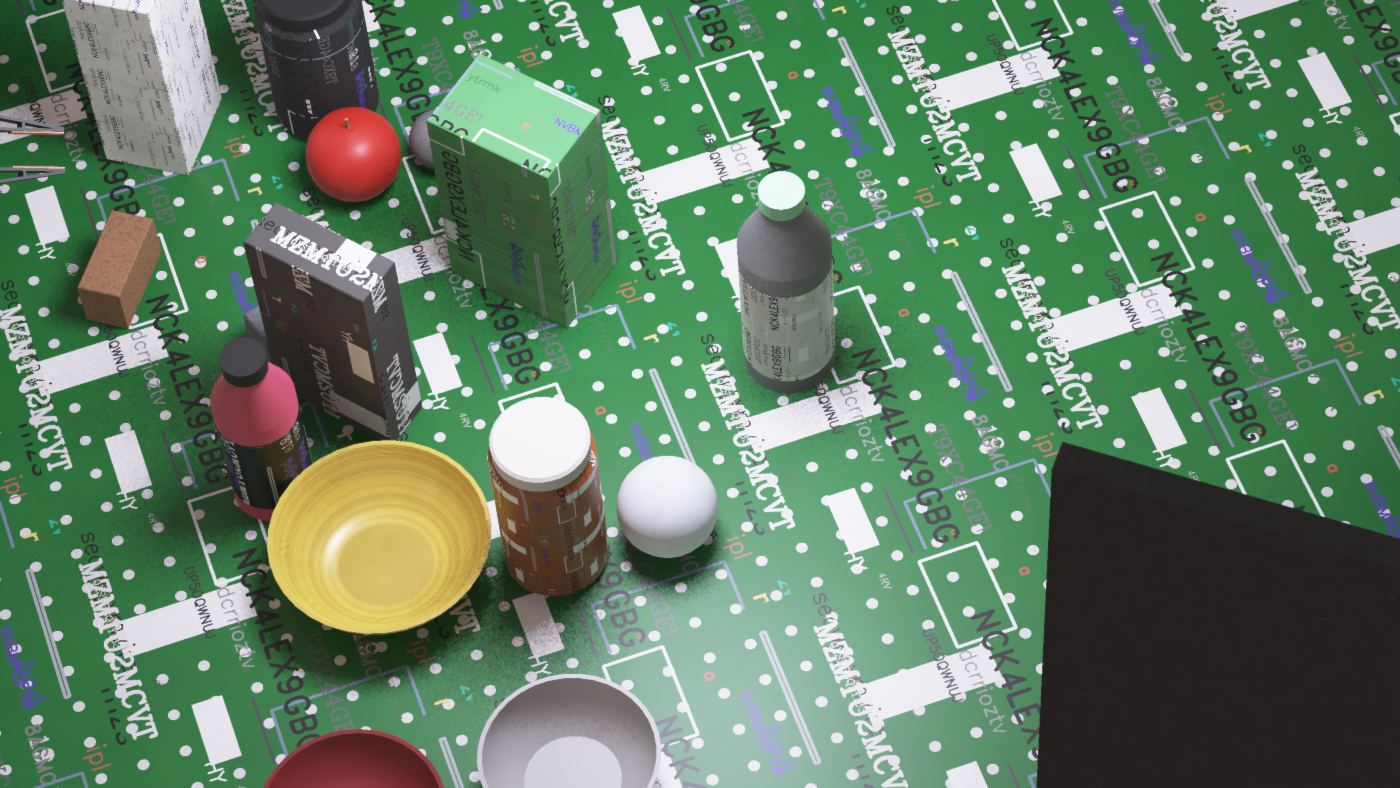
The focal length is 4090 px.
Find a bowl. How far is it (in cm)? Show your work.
Location: (379, 537)
Opposite edges: (269, 557), (489, 517)
Apparent size = √((489 - 269)² + (557 - 517)²) = 224 px
True size ≈ 14.6 cm
Distance = focal length · true size / apparent size = 4090 · 14.6 / 224 = 266.6 cm
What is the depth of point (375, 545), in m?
2.708
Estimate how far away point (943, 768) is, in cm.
260.2
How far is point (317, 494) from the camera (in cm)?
270.7
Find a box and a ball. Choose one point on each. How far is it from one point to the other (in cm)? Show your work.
Box: at (119, 269), depth ≈ 279.5 cm
Ball: at (667, 506), depth ≈ 264.5 cm
Offset in the image plane ≈ 40.8 cm
Depth offset = 279.5 - 264.5 = 15.0 cm
Total distance = √(offset in the image plane² + depth offset²) = √(40.8² + 15.0²) = 43.5 cm
